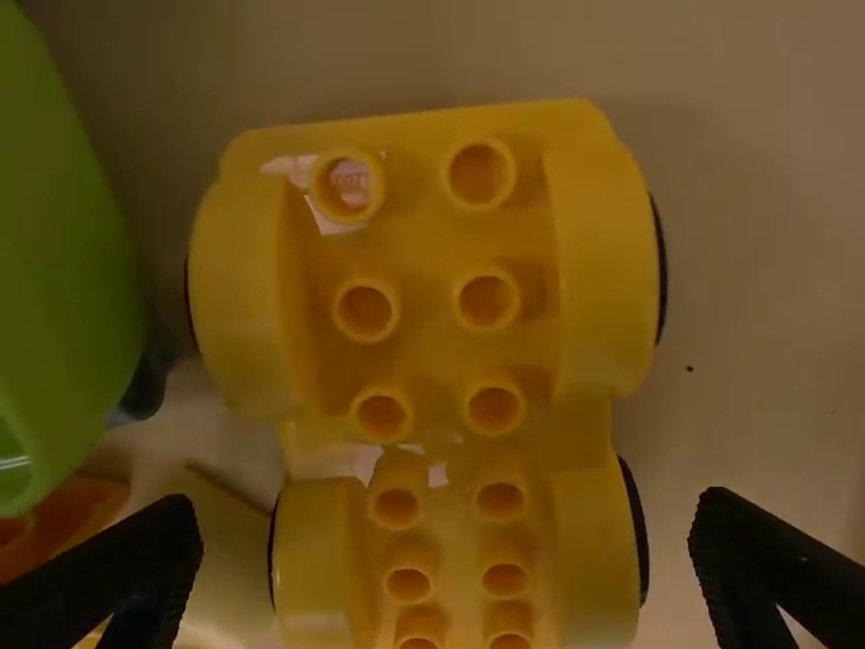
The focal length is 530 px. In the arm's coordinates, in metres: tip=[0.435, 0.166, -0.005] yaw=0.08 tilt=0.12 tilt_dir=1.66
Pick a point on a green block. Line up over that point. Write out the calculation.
Green block: pixel (61, 285)
Going straight down, the gripper lands at: (446, 521)
Gap right in the image ~ -0.043 m
Gap up in the image ~ 0.050 m
Image right, in the arm's axes = (cos(yaw), sin(yaw)) = (cos(0.08), sin(0.08)) = (0.997, 0.080)
Image up, in the arm's axes = (-sin(yaw), cos(yaw)) = (-0.080, 0.997)
Move = gap right * image right + gap up * image up = -0.043 * (0.997, 0.080) + 0.050 * (-0.080, 0.997) = (-0.047, 0.046) m
Goal = tip + move = (0.435, 0.166) + (-0.047, 0.046) = (0.388, 0.212) m
Length of the move = sqrt((-0.047)**2 + 0.046**2) = 0.066 m
Lined up before moving (within 0.02 m)? 0.066 >= 0.02, so no
